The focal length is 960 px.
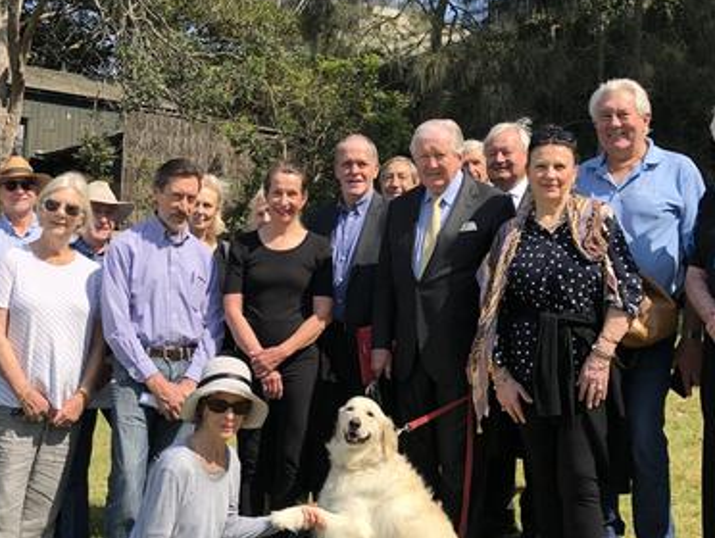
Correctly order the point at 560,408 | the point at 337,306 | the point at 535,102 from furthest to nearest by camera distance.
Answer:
the point at 535,102 > the point at 337,306 > the point at 560,408

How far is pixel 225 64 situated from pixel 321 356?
42.4 feet

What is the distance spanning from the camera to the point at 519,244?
461 centimetres

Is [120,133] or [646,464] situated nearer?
[646,464]

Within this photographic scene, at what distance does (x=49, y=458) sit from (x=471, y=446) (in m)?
2.18

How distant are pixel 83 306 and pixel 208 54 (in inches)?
538

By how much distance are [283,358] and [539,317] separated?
1358 mm

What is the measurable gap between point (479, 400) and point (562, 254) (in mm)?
808

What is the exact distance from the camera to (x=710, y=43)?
776 inches

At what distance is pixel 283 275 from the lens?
5.12 meters

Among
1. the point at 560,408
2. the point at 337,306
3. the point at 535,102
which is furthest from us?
the point at 535,102

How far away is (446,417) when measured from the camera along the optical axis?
4923 millimetres

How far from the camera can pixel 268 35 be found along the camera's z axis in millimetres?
18403

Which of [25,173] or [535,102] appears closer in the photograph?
[25,173]

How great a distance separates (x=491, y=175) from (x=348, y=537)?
93.3 inches

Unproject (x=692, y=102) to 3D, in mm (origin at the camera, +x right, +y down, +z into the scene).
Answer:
(6451, -3215, 18891)

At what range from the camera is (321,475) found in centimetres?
540

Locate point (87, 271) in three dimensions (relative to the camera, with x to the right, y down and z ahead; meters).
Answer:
(-1.42, 0.02, 4.95)

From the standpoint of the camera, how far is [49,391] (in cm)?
477

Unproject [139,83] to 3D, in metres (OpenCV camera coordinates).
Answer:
(-3.82, -3.25, 16.52)

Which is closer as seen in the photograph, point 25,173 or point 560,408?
point 560,408

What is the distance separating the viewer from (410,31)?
21365 mm

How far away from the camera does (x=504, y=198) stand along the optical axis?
504cm
